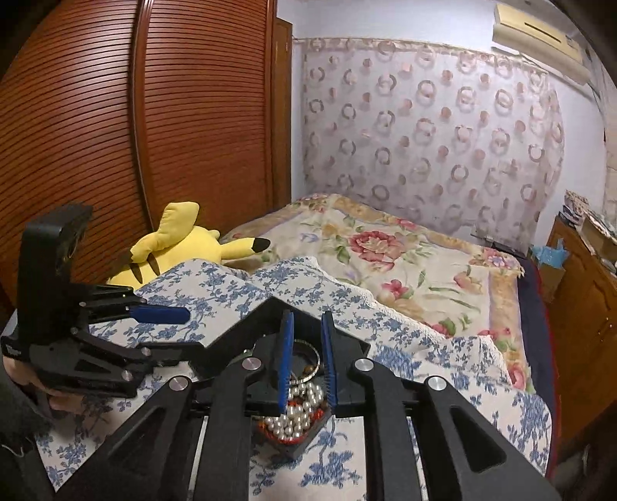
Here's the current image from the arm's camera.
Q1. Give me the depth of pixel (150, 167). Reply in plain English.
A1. That's 0.67 metres.

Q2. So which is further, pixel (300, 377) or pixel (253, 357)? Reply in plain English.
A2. I'd go with pixel (300, 377).

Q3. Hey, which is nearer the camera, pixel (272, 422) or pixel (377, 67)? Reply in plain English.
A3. It looks like pixel (272, 422) is nearer.

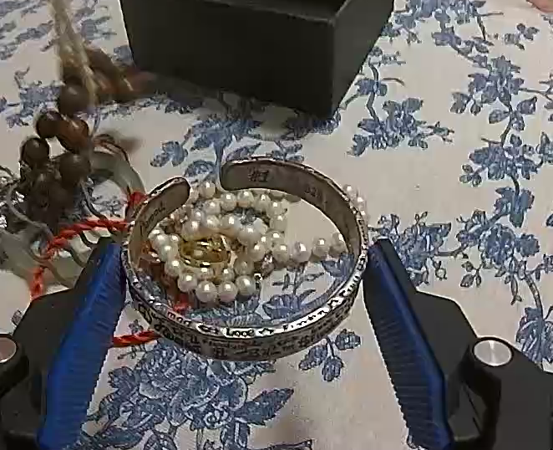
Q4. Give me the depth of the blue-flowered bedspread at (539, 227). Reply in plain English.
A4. That's 0.21 metres.

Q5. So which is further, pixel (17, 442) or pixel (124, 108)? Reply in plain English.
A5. I'd go with pixel (124, 108).

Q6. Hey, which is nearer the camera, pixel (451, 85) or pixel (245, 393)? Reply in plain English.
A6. It looks like pixel (245, 393) is nearer.

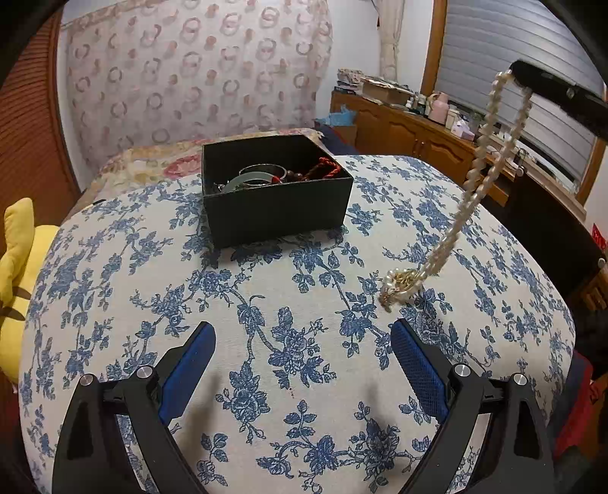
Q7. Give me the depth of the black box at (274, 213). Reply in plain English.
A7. That's 0.19 metres.

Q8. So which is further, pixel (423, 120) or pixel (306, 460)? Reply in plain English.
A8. I'd go with pixel (423, 120).

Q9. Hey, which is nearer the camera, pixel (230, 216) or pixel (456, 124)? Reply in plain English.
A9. It looks like pixel (230, 216) is nearer.

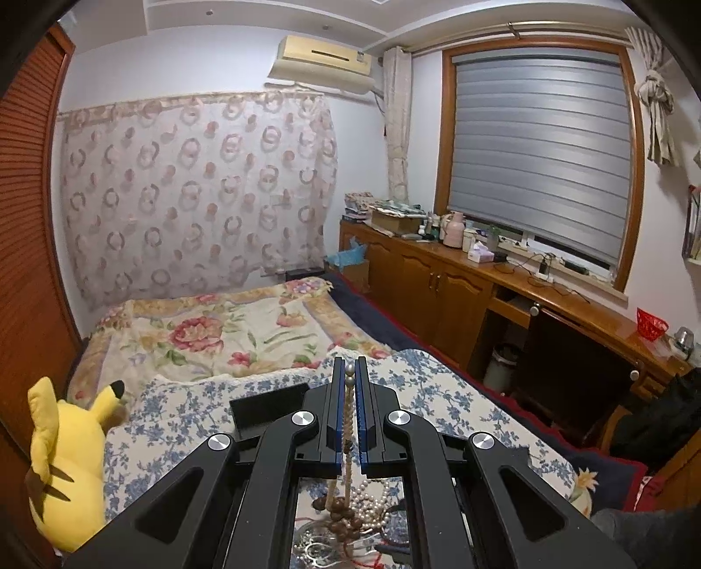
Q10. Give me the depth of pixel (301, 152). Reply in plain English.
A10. That's 1.93 metres.

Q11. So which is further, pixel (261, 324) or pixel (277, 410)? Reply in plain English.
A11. I'd go with pixel (261, 324).

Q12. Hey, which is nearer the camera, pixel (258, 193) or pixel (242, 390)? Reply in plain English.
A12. It looks like pixel (242, 390) is nearer.

